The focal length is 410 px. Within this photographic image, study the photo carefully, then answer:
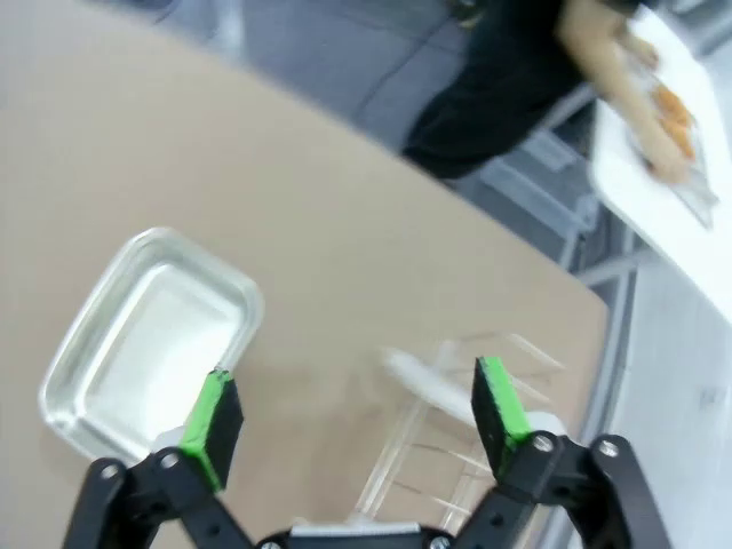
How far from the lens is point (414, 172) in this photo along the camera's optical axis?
46.3cm

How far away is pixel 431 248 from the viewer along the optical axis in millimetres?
443

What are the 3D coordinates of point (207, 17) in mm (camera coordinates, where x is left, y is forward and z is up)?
(683, 1439, 1137)

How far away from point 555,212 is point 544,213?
0.046 meters

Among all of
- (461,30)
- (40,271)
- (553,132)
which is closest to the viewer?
(40,271)

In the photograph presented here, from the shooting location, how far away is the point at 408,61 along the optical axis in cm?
172.5

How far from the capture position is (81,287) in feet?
1.077

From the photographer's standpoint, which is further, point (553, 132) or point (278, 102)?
point (553, 132)

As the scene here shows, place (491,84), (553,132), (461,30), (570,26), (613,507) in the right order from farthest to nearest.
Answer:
1. (461,30)
2. (553,132)
3. (491,84)
4. (570,26)
5. (613,507)

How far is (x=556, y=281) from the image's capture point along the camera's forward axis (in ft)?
1.586

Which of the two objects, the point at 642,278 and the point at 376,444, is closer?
the point at 376,444

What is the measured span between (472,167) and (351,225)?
687 millimetres

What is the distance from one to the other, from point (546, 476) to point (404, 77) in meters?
1.870

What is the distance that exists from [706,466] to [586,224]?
1.093 meters

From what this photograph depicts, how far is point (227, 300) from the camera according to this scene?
0.365 metres

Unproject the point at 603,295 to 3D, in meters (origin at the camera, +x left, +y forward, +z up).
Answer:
(-1.069, 1.684, -0.056)

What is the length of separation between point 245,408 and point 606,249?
6.253 feet

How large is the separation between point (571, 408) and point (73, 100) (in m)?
0.692

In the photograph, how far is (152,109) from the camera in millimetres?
390

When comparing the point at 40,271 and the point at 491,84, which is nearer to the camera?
the point at 40,271

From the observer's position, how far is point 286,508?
33.2 cm

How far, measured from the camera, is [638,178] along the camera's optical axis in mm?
610

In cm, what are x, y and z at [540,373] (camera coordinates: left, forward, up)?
(-19.8, 44.3, -10.3)
